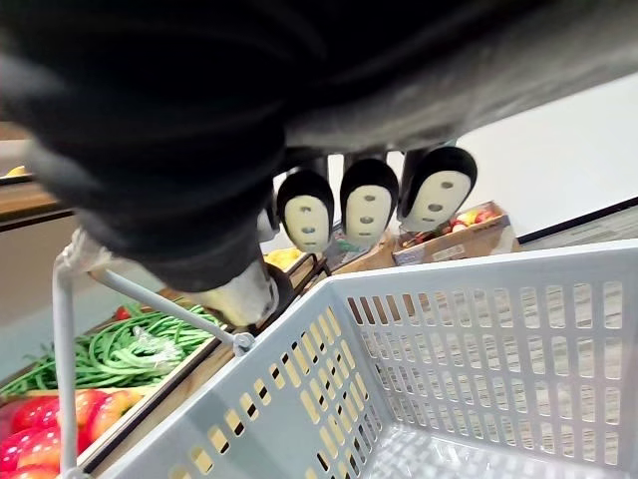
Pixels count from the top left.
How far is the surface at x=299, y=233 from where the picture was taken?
107 millimetres.
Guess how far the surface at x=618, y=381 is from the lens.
200 millimetres.
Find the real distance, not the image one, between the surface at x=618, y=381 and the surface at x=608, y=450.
70 millimetres.
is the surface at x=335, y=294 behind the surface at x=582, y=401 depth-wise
Yes.
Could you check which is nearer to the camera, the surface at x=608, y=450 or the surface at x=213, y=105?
The surface at x=213, y=105.
